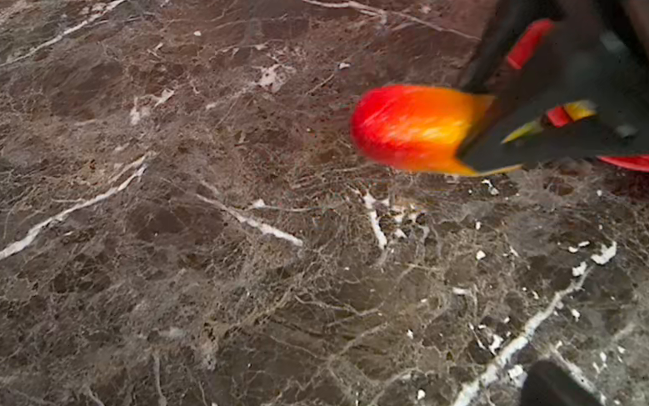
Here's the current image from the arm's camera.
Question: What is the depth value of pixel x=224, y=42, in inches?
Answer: About 19.0 inches

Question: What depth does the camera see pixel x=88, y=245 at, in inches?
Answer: About 15.4 inches

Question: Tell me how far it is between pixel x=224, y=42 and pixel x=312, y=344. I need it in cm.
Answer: About 25.1 centimetres

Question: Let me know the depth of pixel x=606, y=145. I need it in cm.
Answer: About 23.1 centimetres

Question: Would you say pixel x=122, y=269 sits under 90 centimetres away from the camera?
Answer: Yes

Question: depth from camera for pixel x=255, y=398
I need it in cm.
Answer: About 35.5 centimetres

